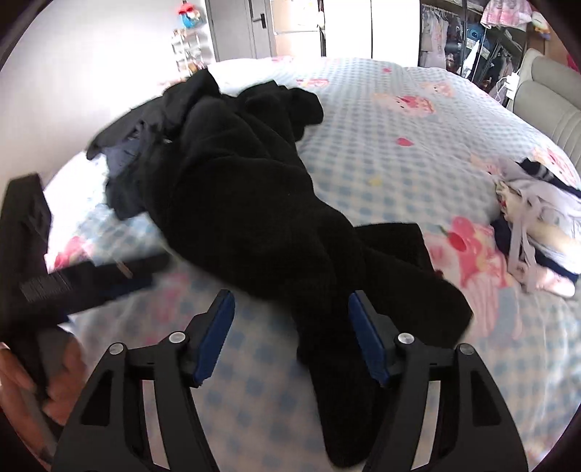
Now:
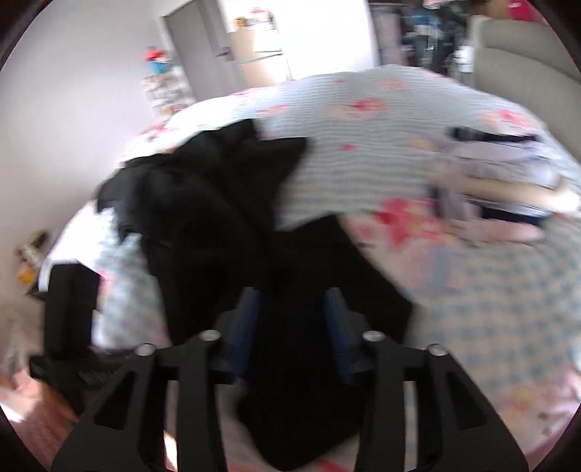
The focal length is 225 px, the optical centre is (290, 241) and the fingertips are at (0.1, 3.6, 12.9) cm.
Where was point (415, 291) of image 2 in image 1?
[487, 338]
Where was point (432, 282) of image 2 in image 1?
[498, 329]
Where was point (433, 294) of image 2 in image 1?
[498, 343]
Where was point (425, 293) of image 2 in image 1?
[493, 341]
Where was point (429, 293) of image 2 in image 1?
[496, 341]
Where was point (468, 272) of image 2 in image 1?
[525, 323]
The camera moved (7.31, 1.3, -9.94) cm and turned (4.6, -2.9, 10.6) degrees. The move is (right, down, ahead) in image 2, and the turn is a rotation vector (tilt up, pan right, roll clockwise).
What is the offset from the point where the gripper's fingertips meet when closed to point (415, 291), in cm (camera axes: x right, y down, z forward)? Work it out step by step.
Same point in image 1: (487, 338)
Lens distortion: too large to triangulate
Depth ≈ 22.9 cm
Right of the camera ≈ 14.8 cm
Down from the camera ≈ 5.8 cm
Offset = (right, down, depth) − fingertips = (14.8, 5.8, 22.9) − (0.1, 3.6, 12.9) = (14.7, 2.2, 10.0) cm
Between the fingers? no
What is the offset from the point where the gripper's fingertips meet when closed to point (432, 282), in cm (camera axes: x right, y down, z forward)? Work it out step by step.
Same point in image 1: (498, 329)
Lens distortion: too large to triangulate
Depth ≈ 23.0 cm
Right of the camera ≈ 17.4 cm
Down from the camera ≈ 5.0 cm
Offset = (right, down, depth) − fingertips = (17.4, 5.0, 23.0) − (0.1, 3.6, 12.9) = (17.3, 1.4, 10.1) cm
Between the fingers? no
